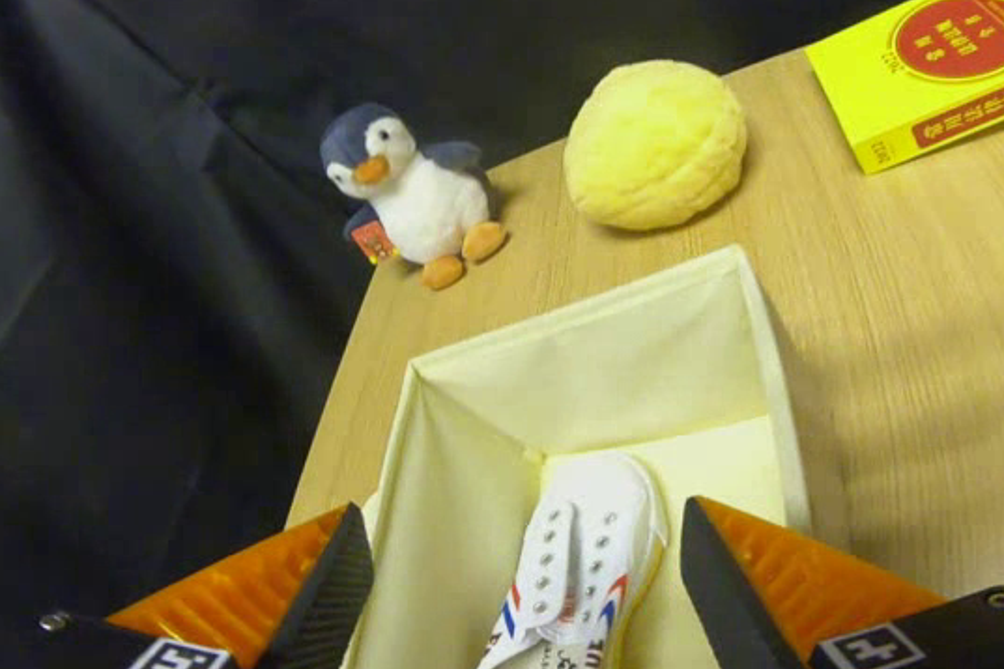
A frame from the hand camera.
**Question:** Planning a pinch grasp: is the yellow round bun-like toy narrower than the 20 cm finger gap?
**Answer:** Yes.

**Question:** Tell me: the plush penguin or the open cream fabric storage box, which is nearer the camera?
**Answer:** That would be the open cream fabric storage box.

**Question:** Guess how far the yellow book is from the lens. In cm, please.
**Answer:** It's roughly 37.7 cm from the lens.

